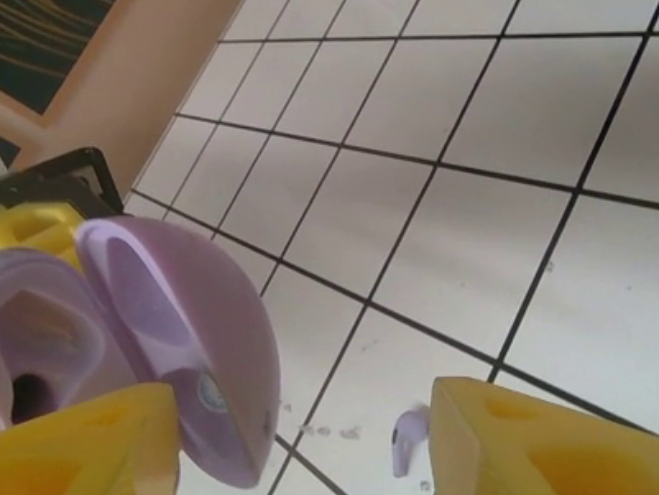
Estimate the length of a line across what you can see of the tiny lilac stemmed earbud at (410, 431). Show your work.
Actual span ≈ 3.4 cm
Edges: (404, 475), (414, 406)
Apparent span = √((414 - 404)² + (475 - 406)²) = 70 px
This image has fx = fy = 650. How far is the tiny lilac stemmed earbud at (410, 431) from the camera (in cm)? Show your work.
Depth = focal length × actual span / apparent span = 650 × 3.4 / 70 = 31.6 cm
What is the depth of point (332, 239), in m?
0.459
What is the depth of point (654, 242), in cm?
30.1
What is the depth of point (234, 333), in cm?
9.7
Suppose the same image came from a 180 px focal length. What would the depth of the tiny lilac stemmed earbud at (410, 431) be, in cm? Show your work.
Depth = focal length × actual span / apparent span = 180 × 3.4 / 70 = 8.7 cm
